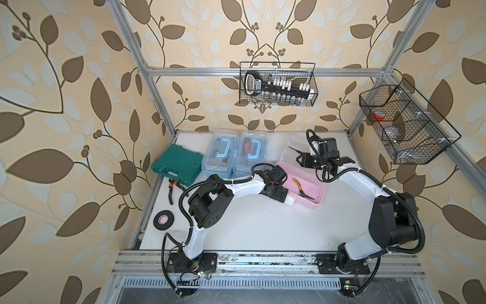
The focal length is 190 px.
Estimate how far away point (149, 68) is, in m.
0.920
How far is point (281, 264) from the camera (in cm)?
76.2
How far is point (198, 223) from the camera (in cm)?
52.0
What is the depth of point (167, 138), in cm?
125.1
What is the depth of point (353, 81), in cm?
98.9
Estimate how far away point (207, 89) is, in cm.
102.7
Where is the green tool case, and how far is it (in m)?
(183, 165), 1.004 m
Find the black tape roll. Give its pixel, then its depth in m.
(169, 222), 0.859 m
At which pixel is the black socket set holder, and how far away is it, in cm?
(254, 86), 88.0 cm
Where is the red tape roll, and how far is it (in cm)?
(378, 115), 82.0 cm
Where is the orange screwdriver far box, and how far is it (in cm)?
(246, 145), 105.8 cm
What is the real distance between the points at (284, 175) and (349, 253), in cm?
34.4
